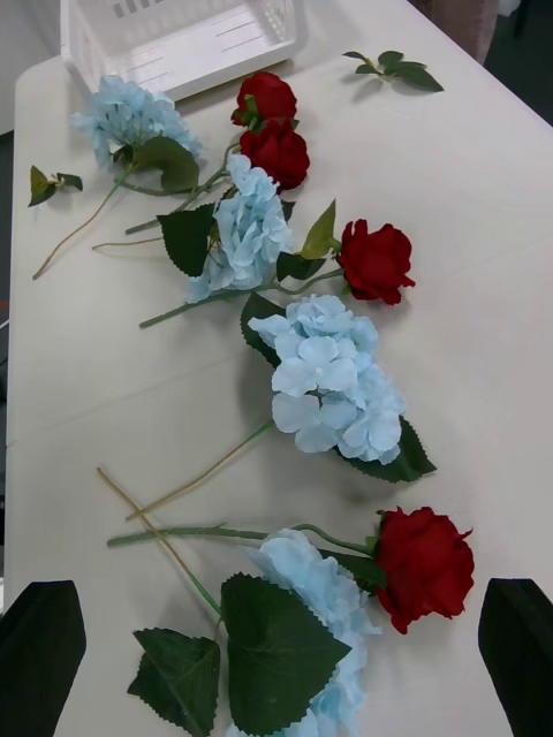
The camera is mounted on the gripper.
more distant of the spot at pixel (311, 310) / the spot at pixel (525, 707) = the spot at pixel (311, 310)
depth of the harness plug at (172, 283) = not in view
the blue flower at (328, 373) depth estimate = 35 cm
